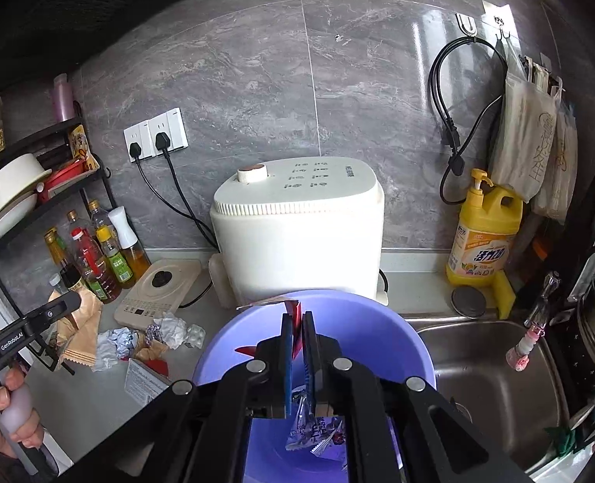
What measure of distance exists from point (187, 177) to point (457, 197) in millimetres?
556

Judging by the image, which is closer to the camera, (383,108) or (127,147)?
(383,108)

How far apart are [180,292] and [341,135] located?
449 millimetres

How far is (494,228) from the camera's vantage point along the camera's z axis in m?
0.33

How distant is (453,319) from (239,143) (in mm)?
518

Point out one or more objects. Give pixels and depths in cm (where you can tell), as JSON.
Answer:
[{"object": "silver packet", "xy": [316, 430], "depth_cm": 21.1}, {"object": "cream air fryer", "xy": [298, 232], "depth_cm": 22.4}, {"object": "red wrapper", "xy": [295, 313]}, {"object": "steel sink", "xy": [487, 364]}]

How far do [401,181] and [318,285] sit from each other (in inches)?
11.04

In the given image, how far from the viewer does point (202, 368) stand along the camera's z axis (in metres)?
0.17

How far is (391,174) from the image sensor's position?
0.40m

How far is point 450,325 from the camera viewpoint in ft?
1.16

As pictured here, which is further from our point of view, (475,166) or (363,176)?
(475,166)

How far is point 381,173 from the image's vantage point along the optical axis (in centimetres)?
40.7

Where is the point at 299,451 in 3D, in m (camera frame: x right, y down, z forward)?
(0.004, 0.245, 0.201)

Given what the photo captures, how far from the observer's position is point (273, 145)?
411 millimetres

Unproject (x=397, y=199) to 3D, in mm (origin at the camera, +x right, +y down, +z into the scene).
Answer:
(192, -82, 427)

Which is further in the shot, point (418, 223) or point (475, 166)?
point (418, 223)

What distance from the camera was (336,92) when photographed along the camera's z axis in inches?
13.50

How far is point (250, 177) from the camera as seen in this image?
0.28 metres
